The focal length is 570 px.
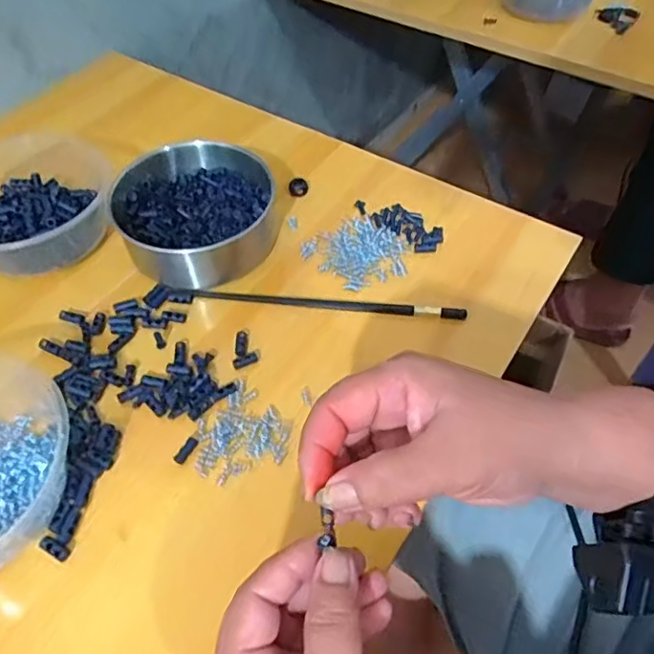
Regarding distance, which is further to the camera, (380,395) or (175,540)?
(175,540)

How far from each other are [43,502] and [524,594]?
31.6 centimetres

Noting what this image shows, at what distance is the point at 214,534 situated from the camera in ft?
1.15

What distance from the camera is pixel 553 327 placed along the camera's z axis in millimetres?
800

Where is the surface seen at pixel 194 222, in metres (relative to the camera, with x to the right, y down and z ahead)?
(-0.112, -0.089, 0.482)

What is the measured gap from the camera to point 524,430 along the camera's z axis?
0.24 metres

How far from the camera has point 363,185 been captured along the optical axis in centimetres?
53.0

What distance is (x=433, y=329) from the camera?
0.43 metres

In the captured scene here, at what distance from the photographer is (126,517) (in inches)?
13.86

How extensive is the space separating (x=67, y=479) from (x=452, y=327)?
286mm

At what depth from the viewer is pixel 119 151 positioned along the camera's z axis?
550 millimetres

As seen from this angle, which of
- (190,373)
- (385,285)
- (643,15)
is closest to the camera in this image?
(190,373)

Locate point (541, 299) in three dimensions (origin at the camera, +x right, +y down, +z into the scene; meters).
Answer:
(0.168, -0.021, 0.445)

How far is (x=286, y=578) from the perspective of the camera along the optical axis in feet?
0.78

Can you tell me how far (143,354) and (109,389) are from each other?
35 mm

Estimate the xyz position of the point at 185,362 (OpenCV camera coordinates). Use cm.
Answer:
(-10.2, 2.6, 41.1)

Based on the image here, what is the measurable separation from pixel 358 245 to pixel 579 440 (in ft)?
0.91

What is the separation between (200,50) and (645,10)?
1.851 ft

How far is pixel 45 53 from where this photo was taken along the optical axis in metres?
0.60

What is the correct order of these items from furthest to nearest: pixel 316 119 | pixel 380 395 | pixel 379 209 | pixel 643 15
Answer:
pixel 316 119, pixel 643 15, pixel 379 209, pixel 380 395

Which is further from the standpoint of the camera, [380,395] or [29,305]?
[29,305]

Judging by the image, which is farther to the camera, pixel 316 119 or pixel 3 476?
pixel 316 119

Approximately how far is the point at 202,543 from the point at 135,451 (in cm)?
7.6
